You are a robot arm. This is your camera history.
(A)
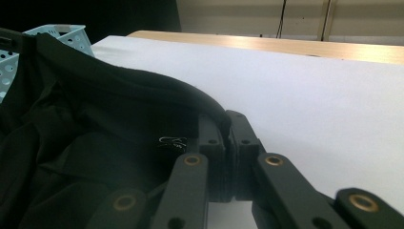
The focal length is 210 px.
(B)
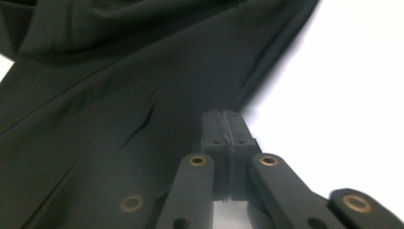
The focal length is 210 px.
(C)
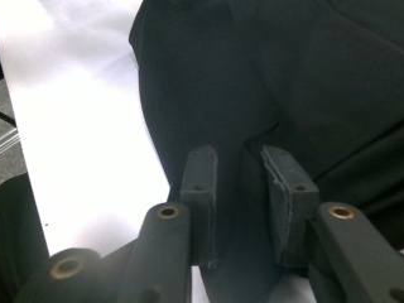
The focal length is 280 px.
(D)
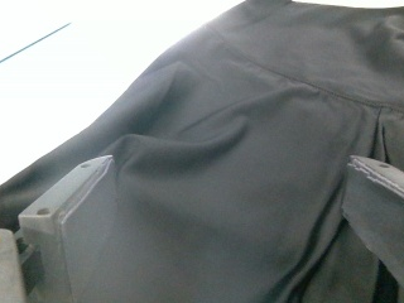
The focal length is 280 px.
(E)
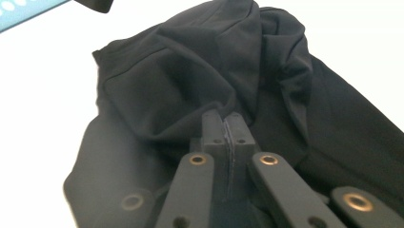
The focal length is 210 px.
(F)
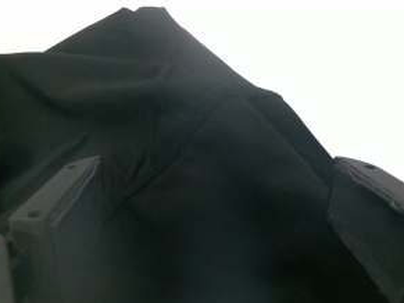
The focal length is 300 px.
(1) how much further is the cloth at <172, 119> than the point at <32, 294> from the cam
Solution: 104 mm
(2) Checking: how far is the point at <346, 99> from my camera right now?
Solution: 184 mm
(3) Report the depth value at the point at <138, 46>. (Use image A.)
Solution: 498 mm
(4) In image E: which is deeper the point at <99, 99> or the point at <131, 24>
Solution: the point at <131, 24>
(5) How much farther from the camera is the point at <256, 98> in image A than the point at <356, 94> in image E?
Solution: 124 mm
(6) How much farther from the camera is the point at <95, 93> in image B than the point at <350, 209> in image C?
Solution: 96 mm
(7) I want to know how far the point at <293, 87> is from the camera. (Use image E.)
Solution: 150 mm
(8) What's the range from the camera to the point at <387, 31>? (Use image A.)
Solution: 1123 mm
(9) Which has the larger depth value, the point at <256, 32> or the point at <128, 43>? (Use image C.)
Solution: the point at <128, 43>
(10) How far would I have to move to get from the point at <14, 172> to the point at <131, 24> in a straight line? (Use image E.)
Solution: 187 mm
